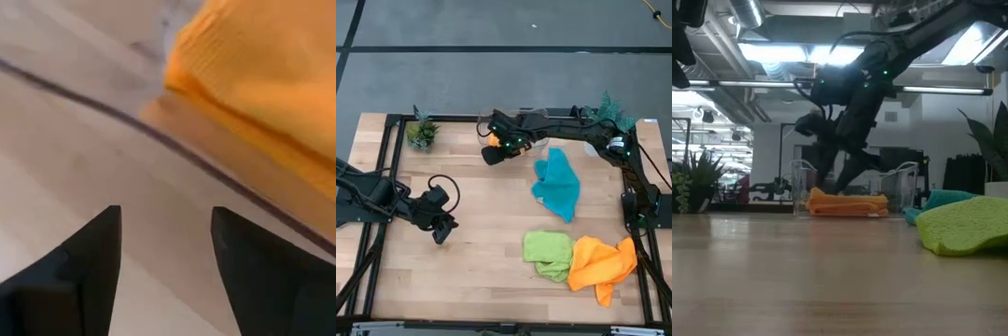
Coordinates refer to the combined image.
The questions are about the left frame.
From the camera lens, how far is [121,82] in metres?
0.155

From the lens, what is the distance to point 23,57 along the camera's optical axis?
169 mm

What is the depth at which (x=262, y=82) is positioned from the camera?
13.6cm

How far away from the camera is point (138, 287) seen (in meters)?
0.167

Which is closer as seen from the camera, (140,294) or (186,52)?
(186,52)

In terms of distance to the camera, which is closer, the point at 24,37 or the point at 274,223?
the point at 274,223

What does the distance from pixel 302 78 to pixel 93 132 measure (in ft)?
0.338

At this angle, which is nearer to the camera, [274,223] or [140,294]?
[274,223]

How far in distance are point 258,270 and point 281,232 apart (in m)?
0.073

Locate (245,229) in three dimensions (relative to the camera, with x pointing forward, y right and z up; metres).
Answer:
(0.088, 0.022, -0.017)

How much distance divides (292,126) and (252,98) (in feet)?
0.069

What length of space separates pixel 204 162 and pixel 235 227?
0.205 feet

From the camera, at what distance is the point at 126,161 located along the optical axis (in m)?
0.159

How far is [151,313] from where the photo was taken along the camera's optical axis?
16.6cm

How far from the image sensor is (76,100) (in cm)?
16.3

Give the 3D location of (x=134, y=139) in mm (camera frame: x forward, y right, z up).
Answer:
(157, -18, 15)

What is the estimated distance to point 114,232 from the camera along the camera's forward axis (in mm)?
84
